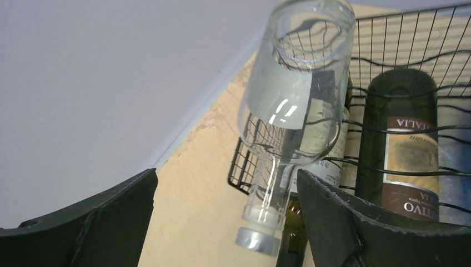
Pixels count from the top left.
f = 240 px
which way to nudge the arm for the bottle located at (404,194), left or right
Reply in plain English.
Should be right.
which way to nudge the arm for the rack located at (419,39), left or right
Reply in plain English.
Should be right.
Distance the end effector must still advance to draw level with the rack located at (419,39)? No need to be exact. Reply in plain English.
Around 27 cm to go.
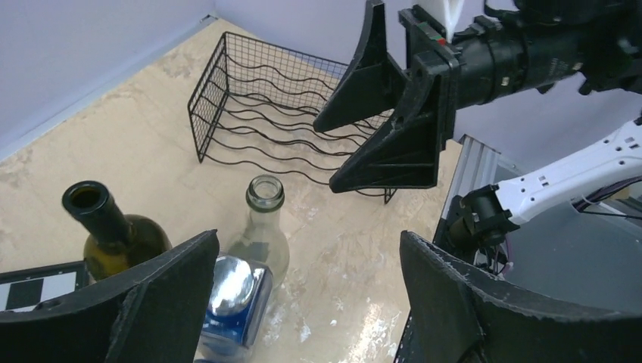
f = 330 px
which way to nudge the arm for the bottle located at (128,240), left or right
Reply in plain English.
Should be left.
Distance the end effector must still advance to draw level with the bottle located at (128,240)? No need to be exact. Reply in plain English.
Around 8 cm to go.
